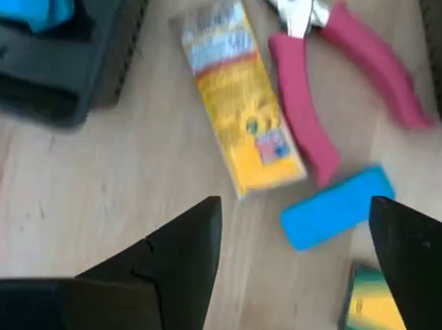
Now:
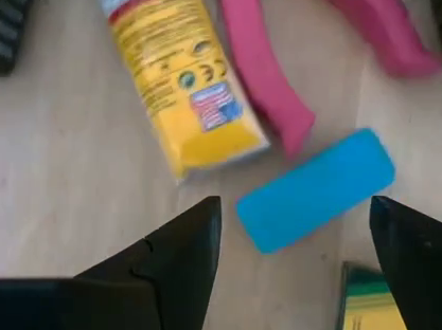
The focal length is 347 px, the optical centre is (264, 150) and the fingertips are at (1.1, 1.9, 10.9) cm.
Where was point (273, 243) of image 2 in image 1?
[305, 244]
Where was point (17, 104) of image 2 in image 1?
[115, 130]
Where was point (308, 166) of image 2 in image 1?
[334, 191]
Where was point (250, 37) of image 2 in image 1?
[299, 96]
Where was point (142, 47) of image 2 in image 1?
[220, 100]
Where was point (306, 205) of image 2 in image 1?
[330, 219]
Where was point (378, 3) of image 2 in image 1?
[391, 77]
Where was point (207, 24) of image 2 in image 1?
[268, 85]
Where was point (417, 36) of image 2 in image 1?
[418, 103]
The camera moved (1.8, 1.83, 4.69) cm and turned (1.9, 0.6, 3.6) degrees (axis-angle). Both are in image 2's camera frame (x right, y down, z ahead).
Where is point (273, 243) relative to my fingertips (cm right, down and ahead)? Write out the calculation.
In image 1: (305, 244)
Lens distortion: small
Corrected for the turn = (305, 244) rotated by (-1.9, -0.6, -3.6) degrees = (308, 254)
Disparity in x = 308 - 273 = 35 px
Pixels from centre = 308 - 264 = 44 px
Depth = (focal length * move right - pixels from centre * move ahead) / disparity = (347 * 1.8 - 44 * 4.69) / 35 = (624.6 - 206.36) / 35 = 418.24 / 35 = 11.9 cm
Right of the camera = (x - centre x) * depth / focal length = (273 - 264) * 11.9 / 347 = 0.3 cm
Down from the camera = (y - centre y) * depth / focal length = (243 - 150) * 11.9 / 347 = 3.2 cm
From the fingertips = (right, down, depth) - fingertips = (0.3, 3.2, 11.9) - (1.1, 1.9, 10.9) = (-0.8, 1.3, 1.0) cm
Between the fingers? maybe
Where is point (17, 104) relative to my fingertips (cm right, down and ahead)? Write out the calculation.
In image 1: (115, 130)
Lens distortion: small
Corrected for the turn = (115, 130) rotated by (-1.9, -0.6, -3.6) degrees = (110, 151)
Disparity in x = 110 - 17 = 93 px
Pixels from centre = 110 - 264 = -154 px
Depth = (focal length * move right - pixels from centre * move ahead) / disparity = (347 * 1.8 - (-154) * 4.69) / 93 = (624.6 - (-722.26)) / 93 = 1346.86 / 93 = 14.5 cm
Right of the camera: about -10.5 cm
Down from the camera: about -2.0 cm
From the fingertips = (right, down, depth) - fingertips = (-10.5, -2.0, 14.5) - (1.1, 1.9, 10.9) = (-11.6, -3.9, 3.6) cm
Between the fingers? no
